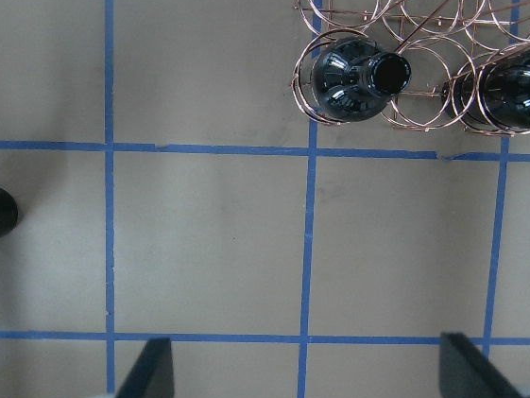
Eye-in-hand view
What distance is the bottle at (347,65) from the robot's fingertips? -> around 24.6cm
